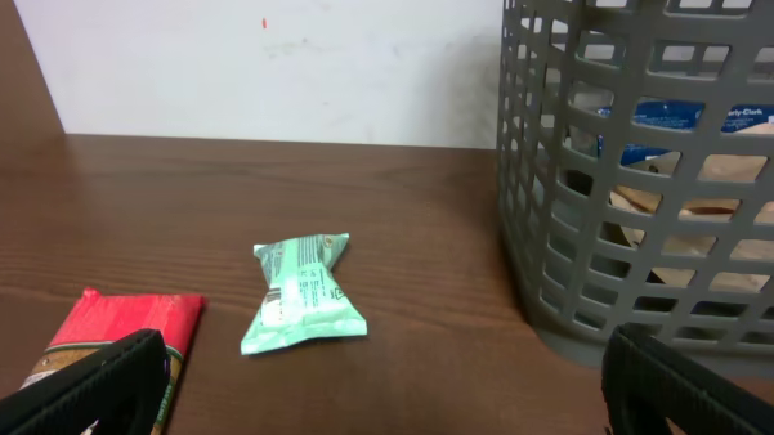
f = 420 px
**Suppose a calibration error shifted a marker from the red packet near (106,317) to the mint-green packet near (305,310). In which direction is the shift, right or left?**
right

**On which side of the red packet near (106,317), right or left as the camera sees it, should a brace go so it doesn't tip when the gripper pulls it sideways?**
right

**Which way must the camera pan, right or left, for the dark grey basket near (598,27) to leave the frame without ever passing the middle?**
left

